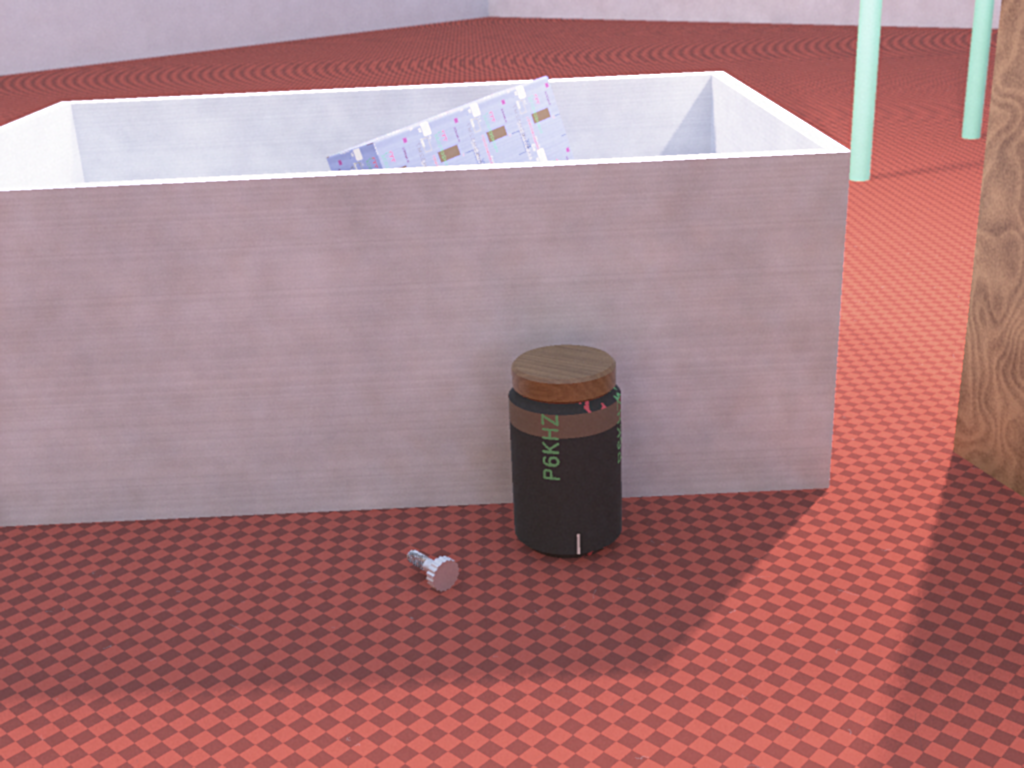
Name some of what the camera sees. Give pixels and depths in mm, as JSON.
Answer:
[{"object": "jar", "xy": [566, 450], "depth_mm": 657}]

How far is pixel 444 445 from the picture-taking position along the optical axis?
743 millimetres

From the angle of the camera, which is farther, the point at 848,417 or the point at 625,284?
the point at 848,417

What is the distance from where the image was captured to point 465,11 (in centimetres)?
476.8

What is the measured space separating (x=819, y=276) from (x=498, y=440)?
0.735 ft

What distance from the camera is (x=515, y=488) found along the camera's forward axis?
69.0 cm

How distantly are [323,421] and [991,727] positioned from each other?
0.418 metres

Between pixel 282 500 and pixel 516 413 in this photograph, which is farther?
pixel 282 500

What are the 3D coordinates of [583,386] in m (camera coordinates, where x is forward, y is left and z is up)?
(0.647, -0.040, -0.001)

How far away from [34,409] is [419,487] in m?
0.247

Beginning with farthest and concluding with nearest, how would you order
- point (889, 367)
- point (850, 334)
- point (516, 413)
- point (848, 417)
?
point (850, 334)
point (889, 367)
point (848, 417)
point (516, 413)

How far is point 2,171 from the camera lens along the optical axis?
0.890 metres

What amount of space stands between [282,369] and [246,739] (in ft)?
0.819

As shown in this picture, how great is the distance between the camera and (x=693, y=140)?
1.061 m

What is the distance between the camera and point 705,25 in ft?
13.210

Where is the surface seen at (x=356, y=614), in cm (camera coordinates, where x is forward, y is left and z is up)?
(64.2, 8.6, -12.8)

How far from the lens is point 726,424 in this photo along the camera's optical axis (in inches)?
29.18

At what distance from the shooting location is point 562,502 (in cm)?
66.9
